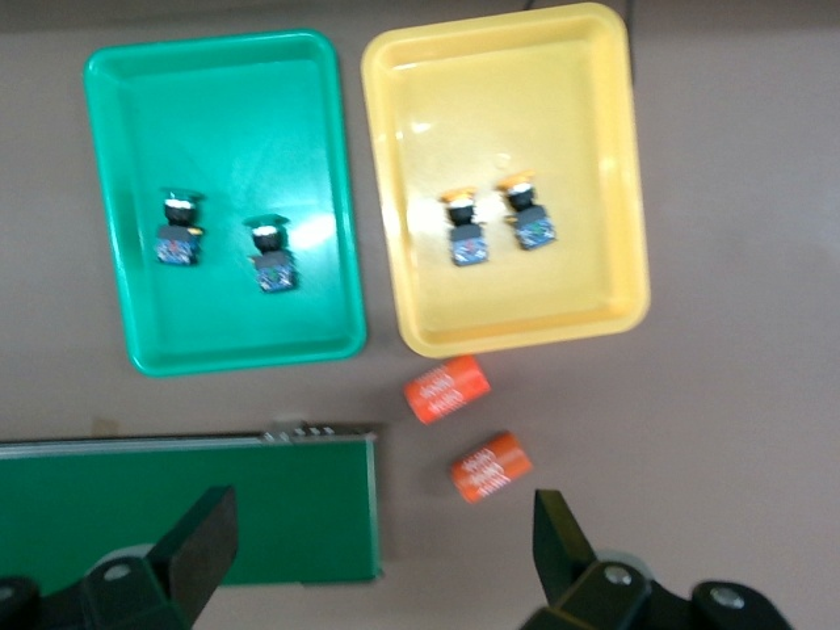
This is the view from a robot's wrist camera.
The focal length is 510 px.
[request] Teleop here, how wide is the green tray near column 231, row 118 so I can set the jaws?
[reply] 25.3 centimetres
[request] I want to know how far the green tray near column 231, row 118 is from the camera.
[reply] 53.5 centimetres
